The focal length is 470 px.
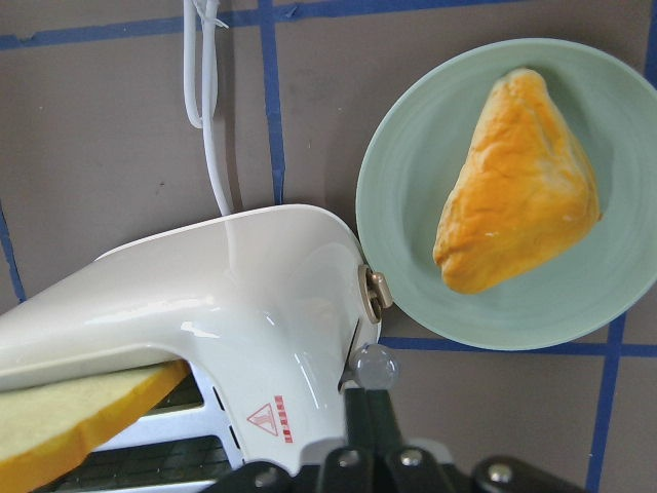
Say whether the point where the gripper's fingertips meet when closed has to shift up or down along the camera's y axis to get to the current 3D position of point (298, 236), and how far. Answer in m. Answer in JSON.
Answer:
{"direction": "up", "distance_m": 0.064}

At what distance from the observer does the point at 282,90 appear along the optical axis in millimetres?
325

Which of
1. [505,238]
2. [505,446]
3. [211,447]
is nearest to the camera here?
[211,447]

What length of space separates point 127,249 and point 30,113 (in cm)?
13.1

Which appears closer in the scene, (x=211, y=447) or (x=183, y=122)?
(x=211, y=447)

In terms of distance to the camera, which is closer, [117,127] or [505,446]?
[117,127]

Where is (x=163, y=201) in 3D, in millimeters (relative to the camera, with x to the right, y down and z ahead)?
(-132, -32, 366)

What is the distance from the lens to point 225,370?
0.678 ft

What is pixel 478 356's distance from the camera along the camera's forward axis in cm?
36.2

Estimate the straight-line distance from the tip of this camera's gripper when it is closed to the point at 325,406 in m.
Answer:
0.05

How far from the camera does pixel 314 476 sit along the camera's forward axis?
113 millimetres

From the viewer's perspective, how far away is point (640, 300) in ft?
1.08

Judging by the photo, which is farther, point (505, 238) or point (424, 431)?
point (424, 431)

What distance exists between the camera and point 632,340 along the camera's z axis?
33.8cm

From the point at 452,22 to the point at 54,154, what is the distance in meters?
0.31

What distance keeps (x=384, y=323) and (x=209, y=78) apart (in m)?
0.22

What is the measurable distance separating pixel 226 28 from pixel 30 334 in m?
0.22

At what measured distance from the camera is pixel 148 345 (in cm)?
20.9

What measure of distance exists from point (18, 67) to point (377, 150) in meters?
0.28

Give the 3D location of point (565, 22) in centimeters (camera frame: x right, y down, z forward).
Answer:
(13.8, -13.3, 28.3)

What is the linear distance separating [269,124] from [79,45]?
0.15 metres

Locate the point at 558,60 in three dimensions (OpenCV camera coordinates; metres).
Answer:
(0.130, -0.106, 0.274)

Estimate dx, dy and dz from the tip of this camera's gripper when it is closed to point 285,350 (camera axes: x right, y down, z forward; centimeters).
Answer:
(-3.2, -1.4, 4.5)

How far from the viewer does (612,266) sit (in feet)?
1.03

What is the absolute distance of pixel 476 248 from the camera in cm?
29.1

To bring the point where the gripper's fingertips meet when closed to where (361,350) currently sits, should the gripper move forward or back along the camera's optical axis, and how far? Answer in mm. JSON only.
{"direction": "forward", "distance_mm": 65}

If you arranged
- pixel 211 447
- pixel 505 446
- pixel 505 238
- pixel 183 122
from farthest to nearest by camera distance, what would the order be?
pixel 505 446
pixel 183 122
pixel 505 238
pixel 211 447
